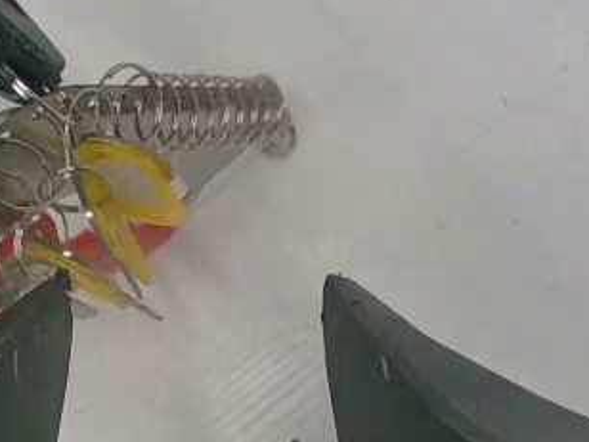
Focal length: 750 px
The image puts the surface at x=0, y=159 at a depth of 15.5 cm.
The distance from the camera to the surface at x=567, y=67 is 30.6 cm.
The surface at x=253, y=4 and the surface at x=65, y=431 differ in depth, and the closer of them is the surface at x=65, y=431.
